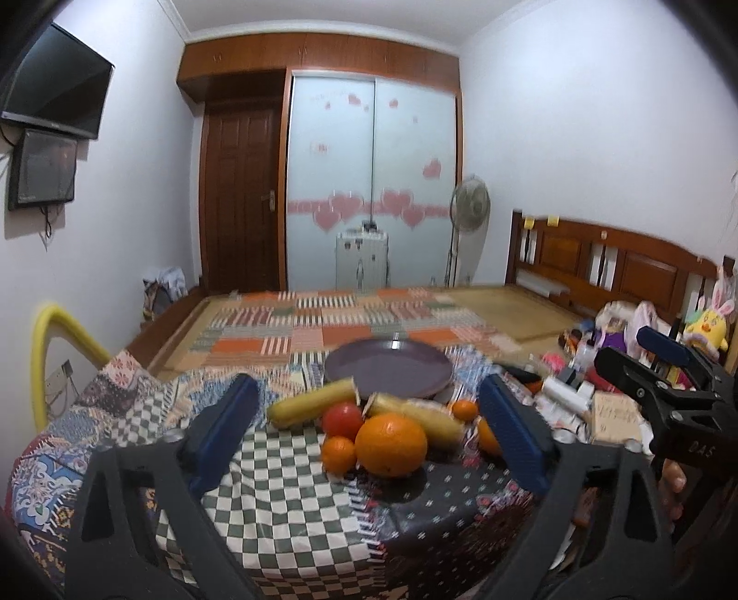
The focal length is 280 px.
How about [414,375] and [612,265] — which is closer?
[414,375]

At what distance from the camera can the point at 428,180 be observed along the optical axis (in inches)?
89.70

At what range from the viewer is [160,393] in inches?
13.31

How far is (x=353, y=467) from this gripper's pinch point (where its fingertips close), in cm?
18.2

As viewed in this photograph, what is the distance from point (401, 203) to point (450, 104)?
1.115m

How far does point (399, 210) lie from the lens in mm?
2304

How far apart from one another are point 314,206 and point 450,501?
2.219 meters

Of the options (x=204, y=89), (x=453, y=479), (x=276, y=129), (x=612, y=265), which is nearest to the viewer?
(x=453, y=479)

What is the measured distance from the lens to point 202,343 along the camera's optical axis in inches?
34.58

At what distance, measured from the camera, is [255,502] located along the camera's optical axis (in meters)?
0.192

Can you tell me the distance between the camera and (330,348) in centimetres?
91.2

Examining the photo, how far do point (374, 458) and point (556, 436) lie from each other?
186mm

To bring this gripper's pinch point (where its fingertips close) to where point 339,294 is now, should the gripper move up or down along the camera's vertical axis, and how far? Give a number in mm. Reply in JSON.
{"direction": "up", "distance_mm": 50}

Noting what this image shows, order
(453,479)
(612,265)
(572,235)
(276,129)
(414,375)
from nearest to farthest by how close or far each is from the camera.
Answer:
1. (453,479)
2. (414,375)
3. (612,265)
4. (572,235)
5. (276,129)

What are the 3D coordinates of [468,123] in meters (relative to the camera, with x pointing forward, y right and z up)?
(2.076, 0.880, 1.552)

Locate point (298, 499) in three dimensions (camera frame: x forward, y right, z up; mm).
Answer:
(207, -66, -186)

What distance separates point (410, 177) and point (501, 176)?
2.545 feet

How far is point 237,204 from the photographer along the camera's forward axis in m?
2.501

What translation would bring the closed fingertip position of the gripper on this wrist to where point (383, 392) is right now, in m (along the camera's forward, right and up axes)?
(0.241, 0.018, -0.094)

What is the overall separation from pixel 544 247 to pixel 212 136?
3070mm

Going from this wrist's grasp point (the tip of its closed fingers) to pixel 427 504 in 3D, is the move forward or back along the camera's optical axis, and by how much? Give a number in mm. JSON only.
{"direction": "forward", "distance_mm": 73}

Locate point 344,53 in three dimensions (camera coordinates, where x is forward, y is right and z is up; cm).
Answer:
(174.3, -21.2, 207.4)

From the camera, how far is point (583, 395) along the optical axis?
0.521m

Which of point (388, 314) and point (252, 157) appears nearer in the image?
point (388, 314)

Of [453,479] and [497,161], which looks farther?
[497,161]

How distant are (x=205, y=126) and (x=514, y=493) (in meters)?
3.316

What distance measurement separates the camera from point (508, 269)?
1793 millimetres
